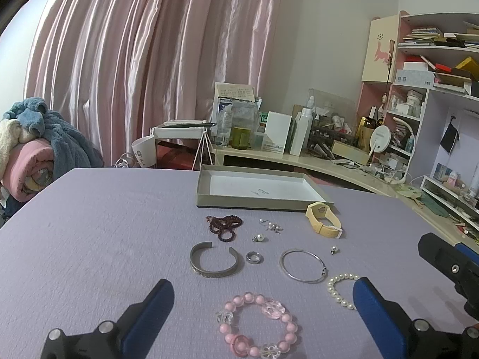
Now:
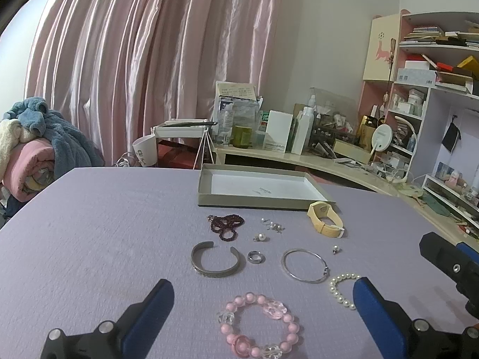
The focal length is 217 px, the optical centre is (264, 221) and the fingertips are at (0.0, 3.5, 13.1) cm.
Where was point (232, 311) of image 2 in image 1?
[231, 311]
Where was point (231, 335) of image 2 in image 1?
[230, 335]
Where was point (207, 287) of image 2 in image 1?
[206, 287]
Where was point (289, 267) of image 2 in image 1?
[287, 267]
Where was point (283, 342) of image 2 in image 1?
[281, 341]
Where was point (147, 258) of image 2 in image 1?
[146, 258]
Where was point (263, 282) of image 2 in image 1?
[261, 282]
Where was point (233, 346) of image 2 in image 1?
[232, 345]
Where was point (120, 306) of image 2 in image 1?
[119, 305]
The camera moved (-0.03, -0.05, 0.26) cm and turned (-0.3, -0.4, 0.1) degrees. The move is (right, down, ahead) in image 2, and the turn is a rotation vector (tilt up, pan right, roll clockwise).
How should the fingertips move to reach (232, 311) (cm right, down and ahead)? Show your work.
Match in image 1: (231, 311)
Lens distortion: small
Corrected for the turn = (231, 311) rotated by (0.3, 0.4, -0.1) degrees = (233, 310)
Parallax in x = 233 - 232 = 1 px, too small to triangulate
Depth by eye ≈ 21.8 cm
Right of the camera ≈ -3.5 cm
Down from the camera ≈ 9.7 cm
From the fingertips = (right, down, depth) - fingertips = (-3.5, 9.7, 21.8) - (0.0, 3.5, 13.1) = (-3.5, 6.2, 8.7) cm
If I closed now, would that point be between the fingertips? no
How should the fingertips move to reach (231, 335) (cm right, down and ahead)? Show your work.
Match in image 1: (230, 335)
Lens distortion: too large to triangulate
Depth by eye ≈ 18.8 cm
Right of the camera ≈ -3.3 cm
Down from the camera ≈ 11.1 cm
From the fingertips = (right, down, depth) - fingertips = (-3.3, 11.1, 18.8) - (0.0, 3.5, 13.1) = (-3.3, 7.6, 5.7) cm
If I closed now, would that point be between the fingertips? no
